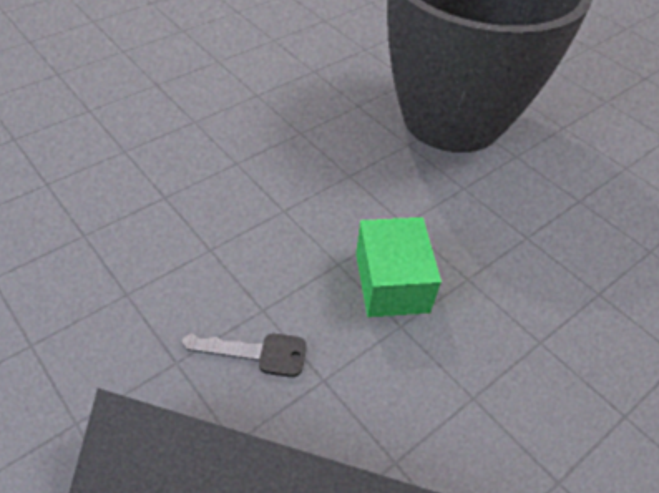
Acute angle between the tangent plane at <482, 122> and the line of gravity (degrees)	17
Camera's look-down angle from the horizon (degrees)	50
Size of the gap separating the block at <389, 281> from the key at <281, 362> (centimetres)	3.1
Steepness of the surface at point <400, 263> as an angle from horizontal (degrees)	0
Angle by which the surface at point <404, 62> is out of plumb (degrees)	12
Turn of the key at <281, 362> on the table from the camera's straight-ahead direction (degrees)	85
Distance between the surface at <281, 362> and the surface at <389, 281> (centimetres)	5.6
